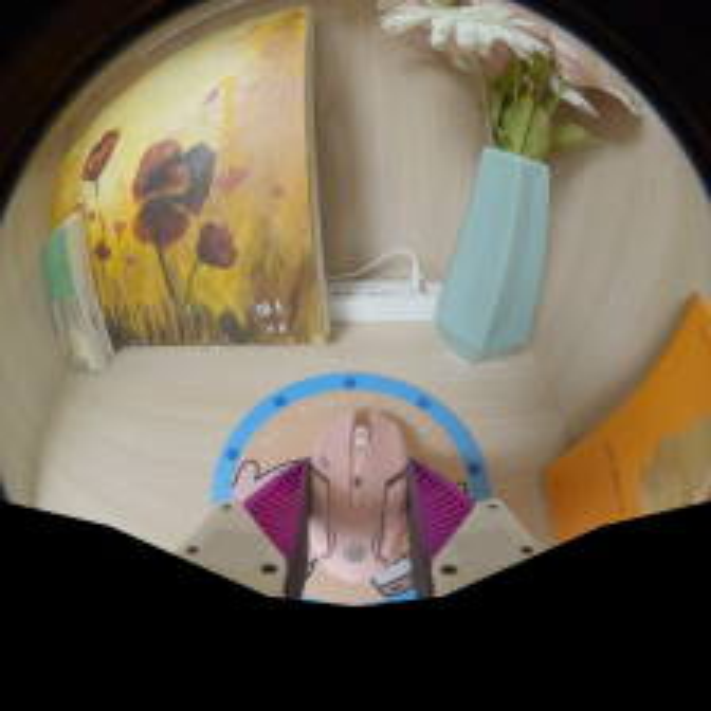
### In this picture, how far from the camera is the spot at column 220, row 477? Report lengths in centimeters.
Its depth is about 18.9 centimeters.

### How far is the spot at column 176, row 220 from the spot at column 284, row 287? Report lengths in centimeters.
Approximately 13.5 centimeters.

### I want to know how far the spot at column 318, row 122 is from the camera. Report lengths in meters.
Roughly 0.210 meters.

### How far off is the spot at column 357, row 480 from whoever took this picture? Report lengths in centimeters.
15.8 centimeters.

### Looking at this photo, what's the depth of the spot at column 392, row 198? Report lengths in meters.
The depth is 0.273 meters.

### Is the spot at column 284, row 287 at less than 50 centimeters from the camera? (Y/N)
Y

